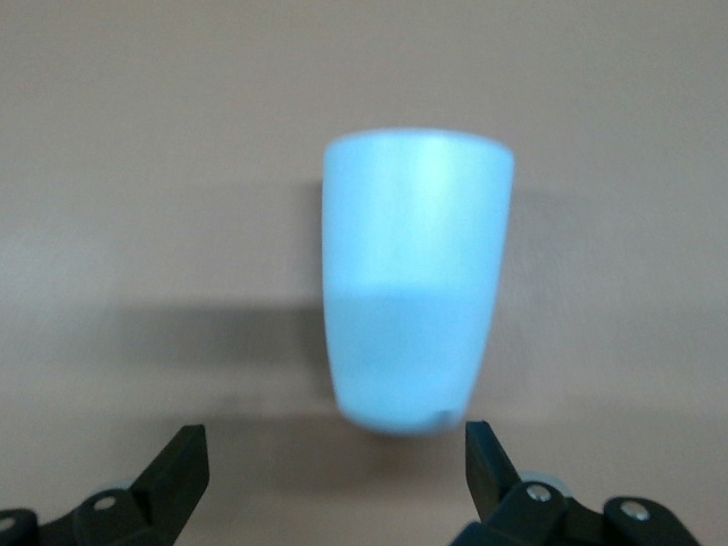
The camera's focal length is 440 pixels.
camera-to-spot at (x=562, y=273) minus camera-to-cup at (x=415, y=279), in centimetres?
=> roughly 7.1 cm
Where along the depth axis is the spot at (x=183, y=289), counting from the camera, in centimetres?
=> roughly 22.0 cm
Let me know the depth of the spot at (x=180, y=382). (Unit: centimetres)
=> roughly 21.6 cm
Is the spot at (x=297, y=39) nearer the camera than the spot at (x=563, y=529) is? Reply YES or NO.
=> NO
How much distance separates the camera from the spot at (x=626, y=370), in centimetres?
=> roughly 21.0 cm
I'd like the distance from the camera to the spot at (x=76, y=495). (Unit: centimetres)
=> roughly 21.3 cm
